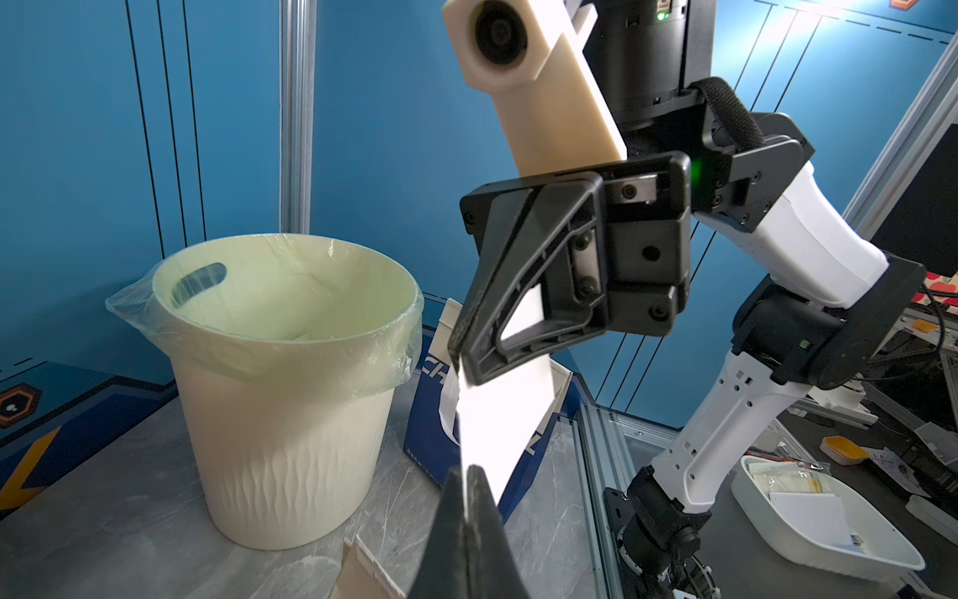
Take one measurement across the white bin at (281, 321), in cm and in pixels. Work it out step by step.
Physical span ≈ 36.5 cm
Edges: (233, 238), (362, 498)
Span in pixels = √((362 - 233)² + (498 - 238)²) = 290 px
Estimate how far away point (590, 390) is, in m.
0.791
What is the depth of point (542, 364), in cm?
15.4
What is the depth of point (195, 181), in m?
0.524
